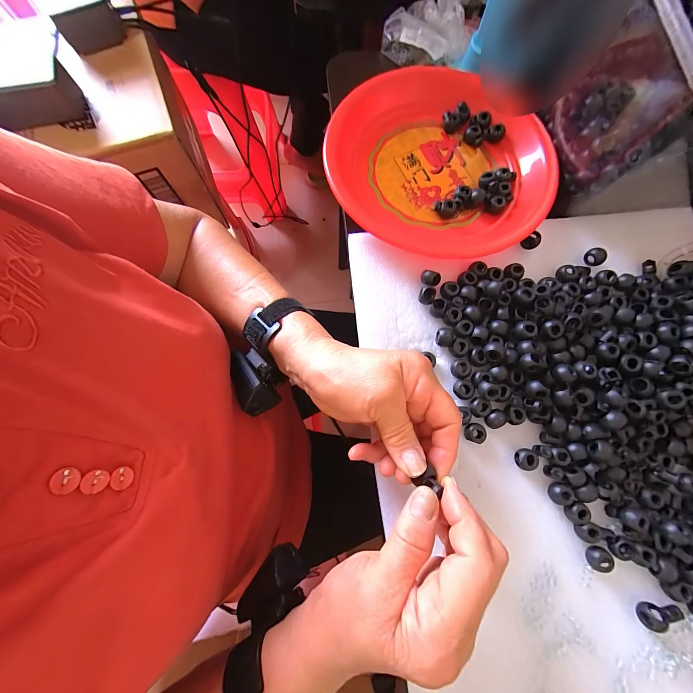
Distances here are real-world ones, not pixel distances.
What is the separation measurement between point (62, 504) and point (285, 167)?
1.218 m

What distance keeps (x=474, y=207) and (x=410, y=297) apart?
119mm

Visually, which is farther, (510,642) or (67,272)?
(510,642)

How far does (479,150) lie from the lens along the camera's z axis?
1.060ft

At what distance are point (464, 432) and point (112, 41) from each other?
0.712 metres

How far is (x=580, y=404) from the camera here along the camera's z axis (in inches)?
9.79

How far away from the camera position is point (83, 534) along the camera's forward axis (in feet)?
0.493

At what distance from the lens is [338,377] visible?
0.671 ft

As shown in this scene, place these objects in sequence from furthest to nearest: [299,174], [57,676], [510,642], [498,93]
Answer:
[299,174]
[498,93]
[510,642]
[57,676]

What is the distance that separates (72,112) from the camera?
0.404 meters

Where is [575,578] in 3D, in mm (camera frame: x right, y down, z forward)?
(184, 187, 237)

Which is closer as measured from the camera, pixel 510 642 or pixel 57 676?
pixel 57 676

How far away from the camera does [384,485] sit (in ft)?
0.837

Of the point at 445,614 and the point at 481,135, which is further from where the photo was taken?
the point at 481,135

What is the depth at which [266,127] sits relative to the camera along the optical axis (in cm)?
104.5

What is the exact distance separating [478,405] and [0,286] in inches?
12.52

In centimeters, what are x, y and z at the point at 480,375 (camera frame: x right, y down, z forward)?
(11.9, 2.6, 26.3)

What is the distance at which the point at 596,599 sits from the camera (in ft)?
0.768

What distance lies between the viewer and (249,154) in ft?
2.432

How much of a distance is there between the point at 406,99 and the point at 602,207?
23.8cm

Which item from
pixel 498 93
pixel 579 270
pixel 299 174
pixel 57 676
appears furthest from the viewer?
pixel 299 174

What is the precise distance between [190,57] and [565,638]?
3.343 feet

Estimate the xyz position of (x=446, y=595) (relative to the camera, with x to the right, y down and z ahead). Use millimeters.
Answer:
(51, 126, 149)
